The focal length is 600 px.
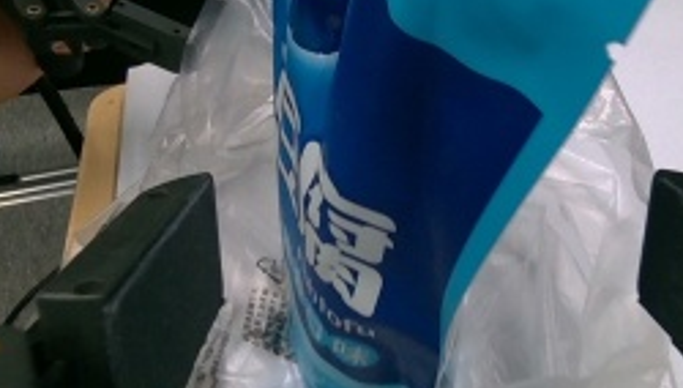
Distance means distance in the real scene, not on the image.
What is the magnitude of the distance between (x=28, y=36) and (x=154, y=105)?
16.4cm

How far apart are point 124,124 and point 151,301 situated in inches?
14.03

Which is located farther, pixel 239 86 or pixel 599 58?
pixel 239 86

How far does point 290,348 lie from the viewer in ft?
0.882

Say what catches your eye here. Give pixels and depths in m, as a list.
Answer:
- pouch (402, 110): 0.108 m

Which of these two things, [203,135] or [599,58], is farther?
[203,135]

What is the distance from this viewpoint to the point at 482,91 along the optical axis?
0.289 ft

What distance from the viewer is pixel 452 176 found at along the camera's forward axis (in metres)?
0.101

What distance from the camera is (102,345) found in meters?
0.066

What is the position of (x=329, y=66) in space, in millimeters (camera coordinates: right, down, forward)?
(-3, -30, 139)

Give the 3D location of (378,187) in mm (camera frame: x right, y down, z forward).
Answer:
(8, -1, 122)

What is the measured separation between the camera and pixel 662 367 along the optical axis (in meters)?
0.179

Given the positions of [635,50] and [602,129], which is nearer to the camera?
[602,129]

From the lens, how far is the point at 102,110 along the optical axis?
0.444m

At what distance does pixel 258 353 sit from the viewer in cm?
26.5

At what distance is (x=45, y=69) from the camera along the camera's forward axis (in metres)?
0.355
